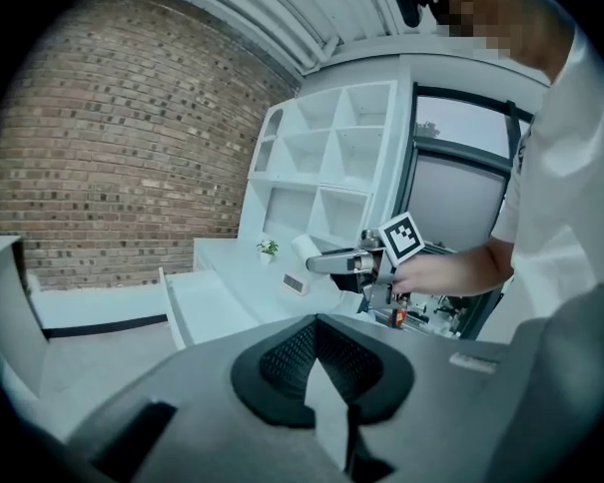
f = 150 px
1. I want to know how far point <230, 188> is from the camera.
1196 mm
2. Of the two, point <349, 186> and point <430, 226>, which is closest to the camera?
Point <349, 186>
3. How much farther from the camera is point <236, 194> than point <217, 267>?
542 mm
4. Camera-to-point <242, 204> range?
1334 mm
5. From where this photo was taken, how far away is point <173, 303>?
513 mm
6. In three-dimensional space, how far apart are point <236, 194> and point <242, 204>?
110 mm
